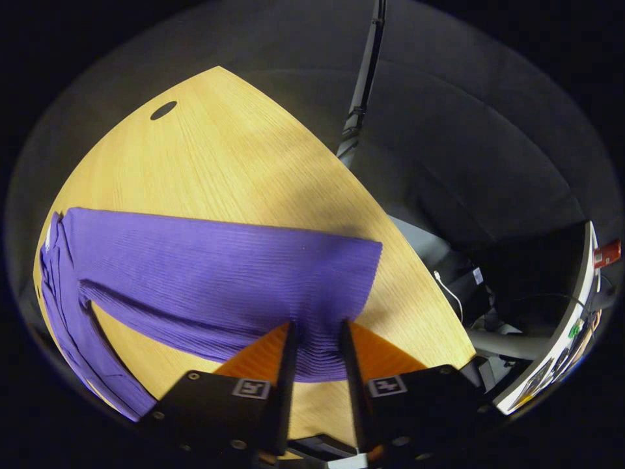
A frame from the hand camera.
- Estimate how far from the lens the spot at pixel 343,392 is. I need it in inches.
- 4.9in
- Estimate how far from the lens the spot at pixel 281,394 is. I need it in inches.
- 2.3in
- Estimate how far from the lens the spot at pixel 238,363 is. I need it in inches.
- 3.1in
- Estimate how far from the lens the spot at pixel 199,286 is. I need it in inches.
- 5.8in
